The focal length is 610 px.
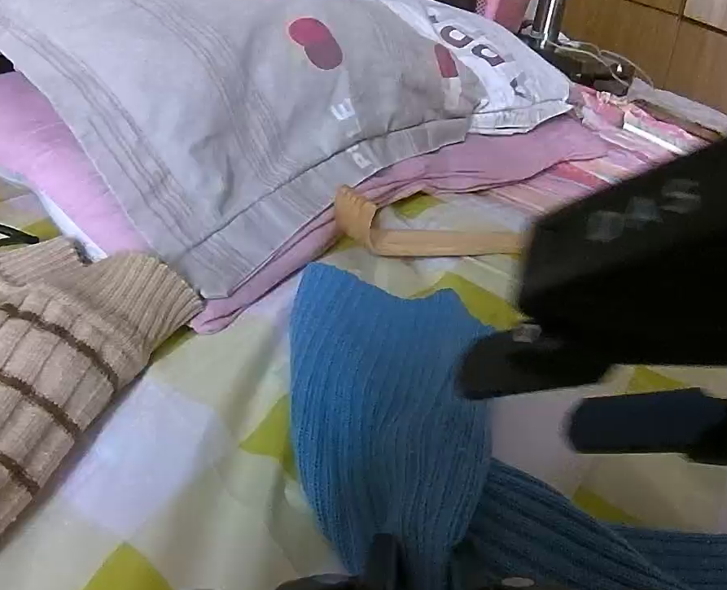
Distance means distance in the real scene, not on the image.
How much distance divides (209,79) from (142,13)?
0.208 ft

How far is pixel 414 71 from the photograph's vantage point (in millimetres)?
416

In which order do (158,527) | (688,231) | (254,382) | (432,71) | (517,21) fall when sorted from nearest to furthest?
(688,231) < (158,527) < (254,382) < (432,71) < (517,21)

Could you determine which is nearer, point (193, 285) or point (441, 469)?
point (441, 469)

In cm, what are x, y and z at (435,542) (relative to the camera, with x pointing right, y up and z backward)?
(1.8, -6.4, -14.7)

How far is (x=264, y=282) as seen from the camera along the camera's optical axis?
0.888 ft

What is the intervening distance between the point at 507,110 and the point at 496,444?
0.427 meters

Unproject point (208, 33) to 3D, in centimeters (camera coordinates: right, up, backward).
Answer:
(-8.4, 14.2, -29.8)

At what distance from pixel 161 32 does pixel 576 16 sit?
6.855 feet

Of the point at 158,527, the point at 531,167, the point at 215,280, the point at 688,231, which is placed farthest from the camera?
the point at 531,167

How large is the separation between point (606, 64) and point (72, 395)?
4.812 ft

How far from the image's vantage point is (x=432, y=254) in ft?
1.110

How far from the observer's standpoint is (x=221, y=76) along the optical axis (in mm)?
291

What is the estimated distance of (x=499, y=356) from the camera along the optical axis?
0.482 feet

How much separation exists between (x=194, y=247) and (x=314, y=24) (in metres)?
0.174

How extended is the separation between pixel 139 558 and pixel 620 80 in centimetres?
140.2

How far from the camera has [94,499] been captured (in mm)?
171

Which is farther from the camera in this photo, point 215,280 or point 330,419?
point 215,280

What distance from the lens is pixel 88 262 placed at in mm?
267

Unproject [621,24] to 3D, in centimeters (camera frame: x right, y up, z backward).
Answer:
(87.2, 100.4, -187.3)

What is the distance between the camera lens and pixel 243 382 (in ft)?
0.730

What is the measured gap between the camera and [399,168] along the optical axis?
0.400 metres

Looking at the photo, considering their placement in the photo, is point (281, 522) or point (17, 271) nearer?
point (281, 522)
